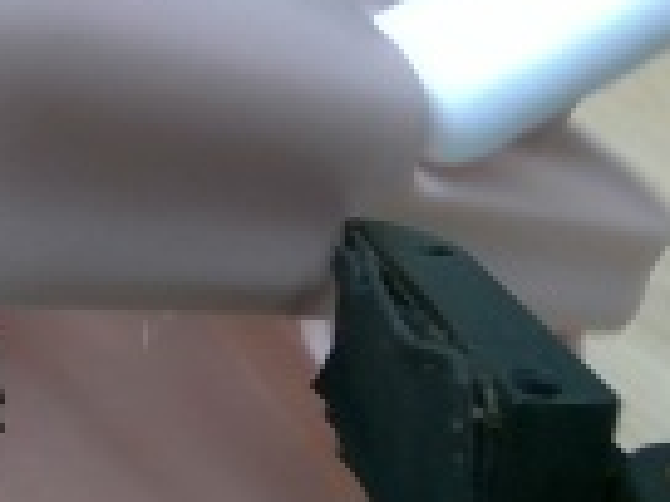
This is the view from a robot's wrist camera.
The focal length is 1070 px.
What distance is there between pixel (17, 327) and pixel (642, 86)? Report lengths in mm. 244
Is pixel (91, 435) farther from the camera than pixel (564, 376), or is it the other way around? pixel (91, 435)
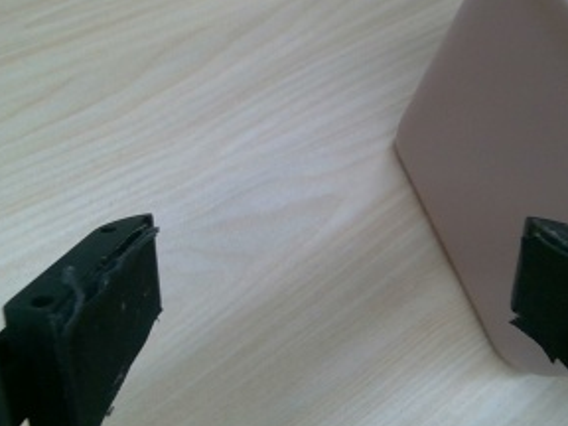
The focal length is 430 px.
What distance is there between pixel (142, 125) and the box wall at (531, 156)? Report lengths in mm. 186
Is pixel (352, 12) farther from the camera than pixel (553, 101), or is it the other way around? pixel (352, 12)
